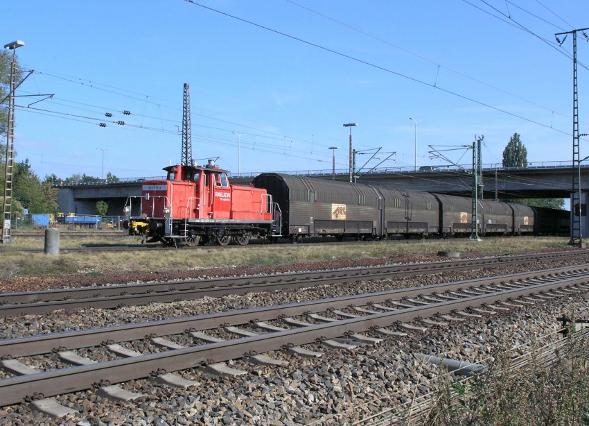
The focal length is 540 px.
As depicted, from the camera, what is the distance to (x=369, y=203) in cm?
3307

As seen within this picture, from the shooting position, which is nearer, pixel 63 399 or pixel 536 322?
pixel 63 399

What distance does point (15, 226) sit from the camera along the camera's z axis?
45.5m

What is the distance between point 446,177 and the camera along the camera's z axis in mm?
64817

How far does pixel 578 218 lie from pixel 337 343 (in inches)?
1424

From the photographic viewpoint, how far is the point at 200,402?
15.3 ft

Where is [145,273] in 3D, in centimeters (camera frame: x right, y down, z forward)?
(-415, 166, 1491)

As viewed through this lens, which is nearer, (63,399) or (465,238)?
(63,399)

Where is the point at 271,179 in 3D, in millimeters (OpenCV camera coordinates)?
(-1188, -1775, 28214)

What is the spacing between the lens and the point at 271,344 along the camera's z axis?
21.0ft

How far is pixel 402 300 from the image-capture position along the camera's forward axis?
10508 mm

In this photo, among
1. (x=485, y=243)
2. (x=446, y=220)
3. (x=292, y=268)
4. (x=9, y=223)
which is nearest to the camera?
(x=292, y=268)

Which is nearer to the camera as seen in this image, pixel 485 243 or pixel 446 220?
pixel 485 243

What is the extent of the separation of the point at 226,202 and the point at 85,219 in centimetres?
4826

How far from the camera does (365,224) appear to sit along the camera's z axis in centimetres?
3283

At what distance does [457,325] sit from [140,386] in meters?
5.18

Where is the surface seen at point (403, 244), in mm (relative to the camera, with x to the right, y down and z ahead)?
(6056, 1745, 29845)

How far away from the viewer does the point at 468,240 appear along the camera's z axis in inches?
1481

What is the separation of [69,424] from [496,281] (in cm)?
1140

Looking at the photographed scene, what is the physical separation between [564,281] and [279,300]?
7746mm

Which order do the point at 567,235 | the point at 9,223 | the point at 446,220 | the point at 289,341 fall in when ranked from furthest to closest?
the point at 567,235
the point at 446,220
the point at 9,223
the point at 289,341

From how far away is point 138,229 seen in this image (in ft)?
69.9

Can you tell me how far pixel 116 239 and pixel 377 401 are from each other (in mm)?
26966
